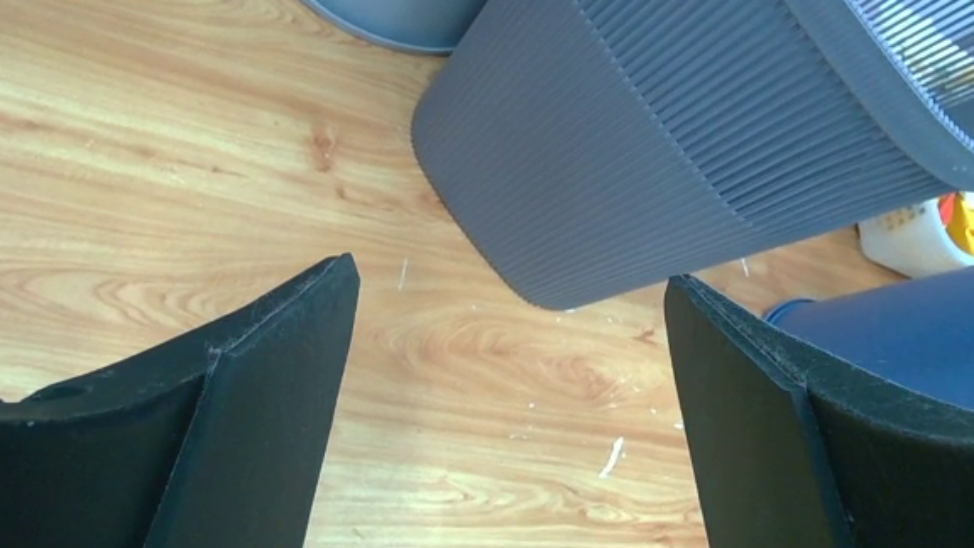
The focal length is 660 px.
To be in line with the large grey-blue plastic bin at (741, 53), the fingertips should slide 9 centimeters right.
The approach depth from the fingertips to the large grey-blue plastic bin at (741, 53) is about 14 centimeters.
